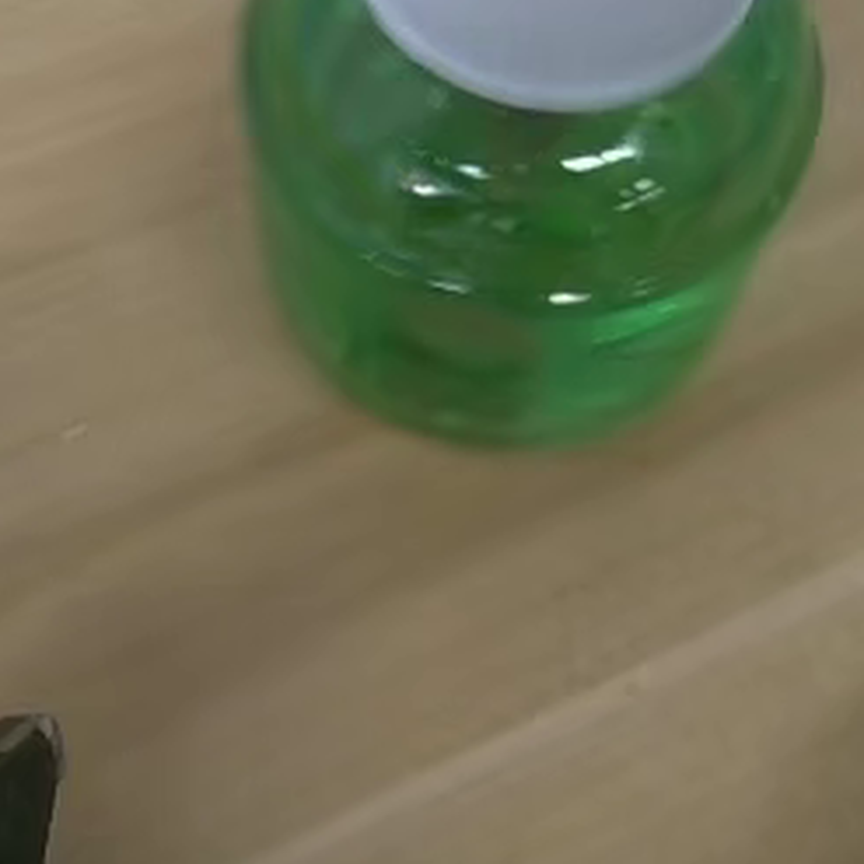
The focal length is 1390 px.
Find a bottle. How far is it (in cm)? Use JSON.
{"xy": [536, 54], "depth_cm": 8.6}
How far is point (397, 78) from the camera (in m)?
0.09
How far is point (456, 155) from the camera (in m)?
0.10
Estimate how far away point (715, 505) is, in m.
0.12
